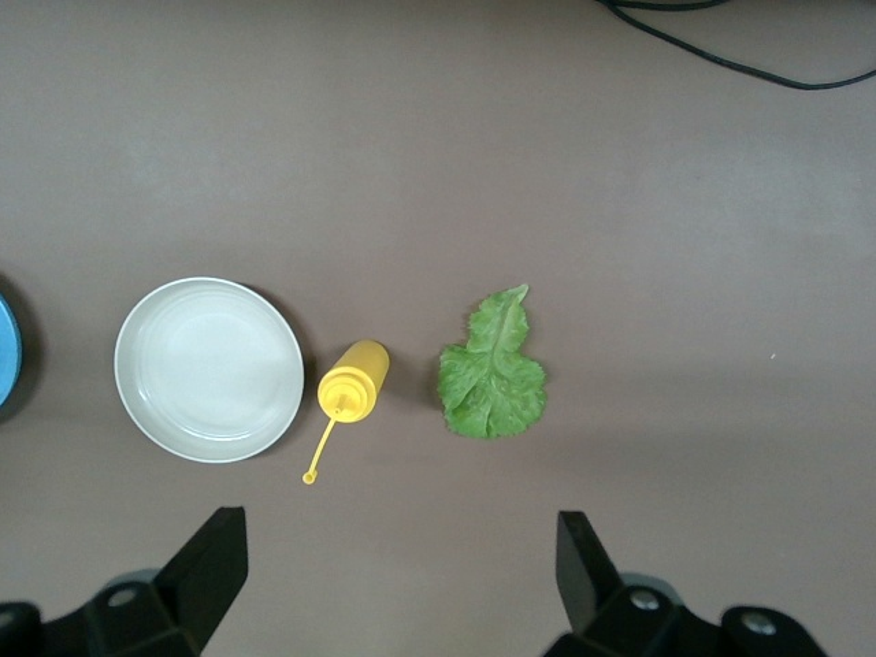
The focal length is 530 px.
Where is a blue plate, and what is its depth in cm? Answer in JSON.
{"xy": [10, 338], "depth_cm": 55.0}
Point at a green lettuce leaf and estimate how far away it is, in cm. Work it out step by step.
Pixel: (490, 386)
Edges: (477, 310), (502, 435)
Size in the image = √((502 - 477)² + (435 - 310)²) = 127 px
Physical size ≈ 13.9 cm
Distance = focal length × physical size / size in the image = 530 × 13.9 / 127 = 58.0 cm
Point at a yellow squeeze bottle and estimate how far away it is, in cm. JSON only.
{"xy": [351, 386], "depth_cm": 42.2}
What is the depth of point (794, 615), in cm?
61.5
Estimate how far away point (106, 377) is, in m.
0.578
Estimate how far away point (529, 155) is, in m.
0.536
